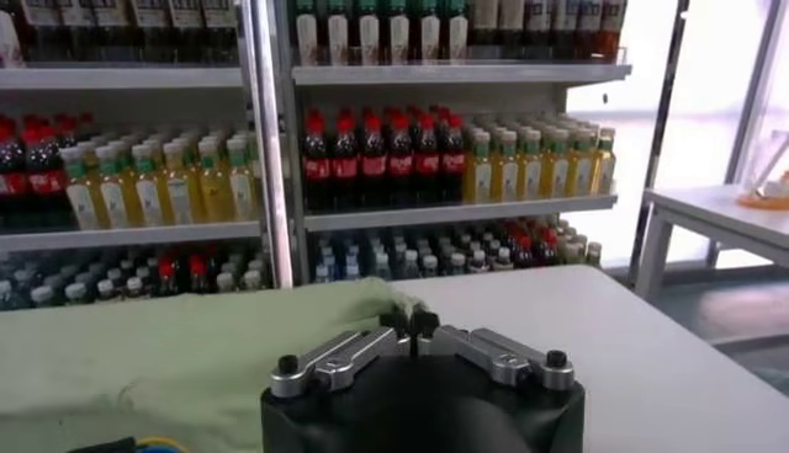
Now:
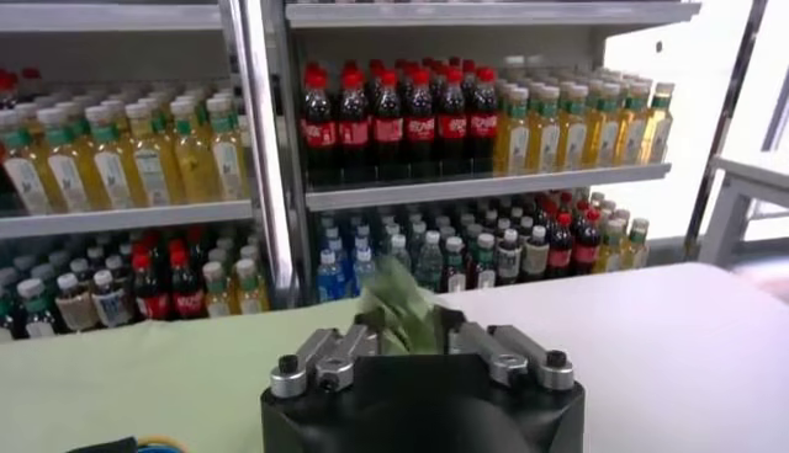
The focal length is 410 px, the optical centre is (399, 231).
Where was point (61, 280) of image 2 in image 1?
[100, 284]
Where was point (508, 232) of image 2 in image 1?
[477, 252]
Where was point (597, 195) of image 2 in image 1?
[562, 222]
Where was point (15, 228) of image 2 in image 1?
[68, 240]
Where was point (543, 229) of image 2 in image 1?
[507, 250]
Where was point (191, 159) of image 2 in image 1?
[212, 187]
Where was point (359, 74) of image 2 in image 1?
[350, 120]
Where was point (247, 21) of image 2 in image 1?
[262, 83]
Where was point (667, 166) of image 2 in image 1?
[614, 198]
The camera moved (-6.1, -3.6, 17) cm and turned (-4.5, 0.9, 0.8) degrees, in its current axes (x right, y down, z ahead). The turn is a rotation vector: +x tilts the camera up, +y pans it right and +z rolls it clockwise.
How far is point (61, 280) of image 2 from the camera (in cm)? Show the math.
In image 1: (100, 284)
Lens distortion: small
Without the rotation = (100, 284) rotated by (4.5, -0.9, -0.8) degrees = (93, 256)
Disparity in x = 93 - 61 = 32 px
Pixels from centre = 93 - 399 = -306 px
Depth = (focal length · move right - pixels from centre · move ahead) / disparity = (410 · (-6.1) - (-306) · 17) / 32 = (-2501 - (-5202)) / 32 = 2701 / 32 = 84.4 cm
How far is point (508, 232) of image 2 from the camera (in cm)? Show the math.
In image 1: (477, 252)
Lens distortion: small
Without the rotation = (477, 252) rotated by (4.5, -0.9, -0.8) degrees = (470, 219)
Disparity in x = 470 - 508 = -38 px
Pixels from centre = 470 - 399 = 71 px
Depth = (focal length · move right - pixels from centre · move ahead) / disparity = (410 · (-6.1) - 71 · 17) / (-38) = (-2501 - 1207) / (-38) = -3708 / (-38) = 97.6 cm
